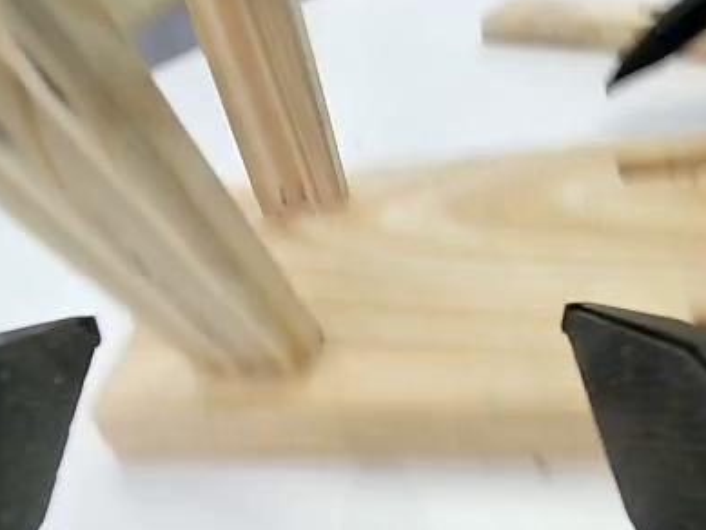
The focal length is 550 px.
closer: pixel 271,62 or pixel 244,347: Pixel 244,347.
closer: pixel 367,469 or pixel 674,523: Pixel 674,523.
distance from camera to pixel 225,387: 18.2 cm.
measured distance pixel 225,387 to pixel 367,469: 5.4 cm.
straight-line distance pixel 342,490 to pixel 244,347: 5.5 cm.
pixel 342,490 camera distance: 17.0 cm.
